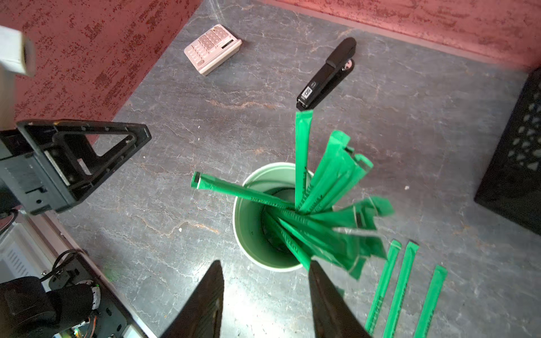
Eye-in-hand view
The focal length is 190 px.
delta depth the table at (175, 205) vs the point at (405, 160)?
Answer: 0.055 m
Report the depth difference of the point at (101, 212) with respect to the stapler at (327, 73).
Answer: 0.057 m
Seen from the camera, which is farther off, the point at (473, 178) or the point at (452, 312)?
Answer: the point at (473, 178)
How far does the stapler at (327, 73) sit from the table at (175, 205)?
Answer: 0.389 m
How far is the point at (220, 20) from me, looking through this camera?
Answer: 0.525 m
What's the 3D distance the point at (439, 97) to the point at (473, 178)?
Answer: 0.148 m
